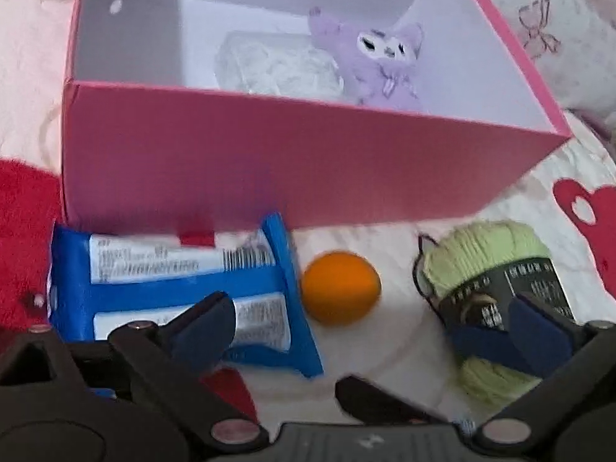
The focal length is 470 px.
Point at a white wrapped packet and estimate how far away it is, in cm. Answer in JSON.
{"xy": [277, 65], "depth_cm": 26.8}
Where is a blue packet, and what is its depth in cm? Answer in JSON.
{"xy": [177, 285], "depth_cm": 17.6}
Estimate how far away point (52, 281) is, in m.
0.155
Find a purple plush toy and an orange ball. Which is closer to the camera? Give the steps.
Purple plush toy: at (385, 68), depth ~ 31.2 cm
Orange ball: at (342, 288), depth ~ 21.2 cm
Depths: 21.2 < 31.2
Closer: orange ball
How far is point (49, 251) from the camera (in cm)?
15.9
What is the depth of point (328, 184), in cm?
21.6
